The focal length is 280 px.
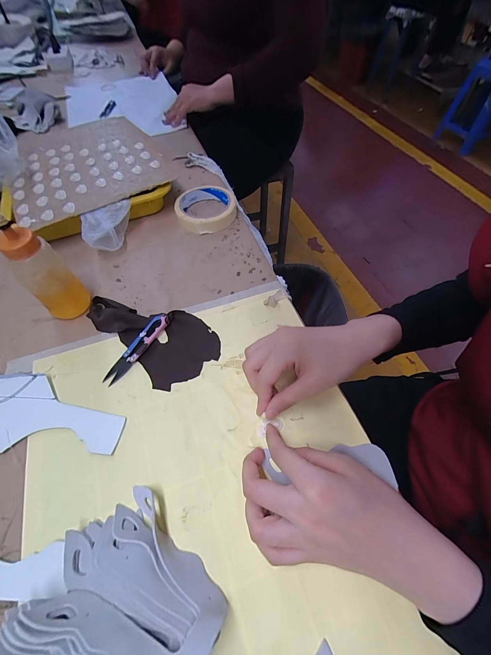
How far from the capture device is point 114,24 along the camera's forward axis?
1.15 metres

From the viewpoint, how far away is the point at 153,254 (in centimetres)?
41.8

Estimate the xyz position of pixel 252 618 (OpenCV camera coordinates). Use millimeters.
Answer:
(5, 216, 212)

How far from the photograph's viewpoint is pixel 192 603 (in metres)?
0.20

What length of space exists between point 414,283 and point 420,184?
0.87 m

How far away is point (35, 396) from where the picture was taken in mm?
301

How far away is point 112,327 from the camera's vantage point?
348 mm

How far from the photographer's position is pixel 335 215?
1.65 metres

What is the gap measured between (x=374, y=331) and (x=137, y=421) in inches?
10.13

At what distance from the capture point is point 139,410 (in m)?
0.30

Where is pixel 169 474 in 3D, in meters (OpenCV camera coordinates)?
(-0.070, 0.136, 0.263)

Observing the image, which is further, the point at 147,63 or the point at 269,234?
the point at 269,234

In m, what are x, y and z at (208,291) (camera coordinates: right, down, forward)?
(-0.050, -0.049, 0.382)

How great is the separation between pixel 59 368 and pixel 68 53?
4.305 feet

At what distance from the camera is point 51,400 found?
11.83 inches

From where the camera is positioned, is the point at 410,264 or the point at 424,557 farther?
the point at 410,264

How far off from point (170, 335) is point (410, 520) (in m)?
0.28

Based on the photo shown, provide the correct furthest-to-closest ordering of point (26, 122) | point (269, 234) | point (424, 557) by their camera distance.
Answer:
point (269, 234) > point (26, 122) > point (424, 557)

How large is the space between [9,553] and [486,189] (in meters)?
2.34

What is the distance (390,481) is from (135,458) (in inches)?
9.15

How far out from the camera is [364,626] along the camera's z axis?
0.676 feet

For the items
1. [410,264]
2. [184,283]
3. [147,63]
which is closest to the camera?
[184,283]
